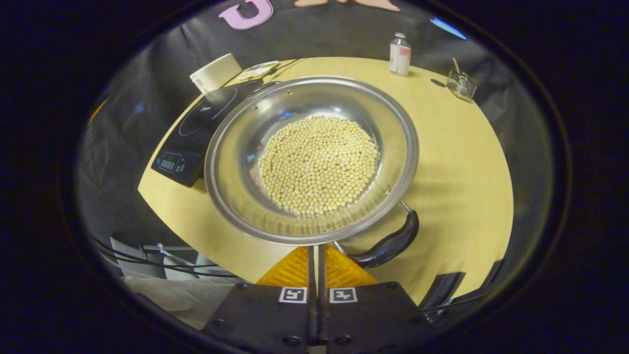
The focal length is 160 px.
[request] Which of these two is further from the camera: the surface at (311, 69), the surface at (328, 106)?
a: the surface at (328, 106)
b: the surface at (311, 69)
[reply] b: the surface at (311, 69)
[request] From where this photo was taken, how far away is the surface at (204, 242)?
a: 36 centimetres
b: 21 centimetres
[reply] b: 21 centimetres
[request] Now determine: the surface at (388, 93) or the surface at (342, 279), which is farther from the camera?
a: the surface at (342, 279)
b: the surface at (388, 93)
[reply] b: the surface at (388, 93)
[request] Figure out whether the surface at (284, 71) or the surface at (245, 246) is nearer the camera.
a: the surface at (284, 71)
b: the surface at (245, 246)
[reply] b: the surface at (245, 246)
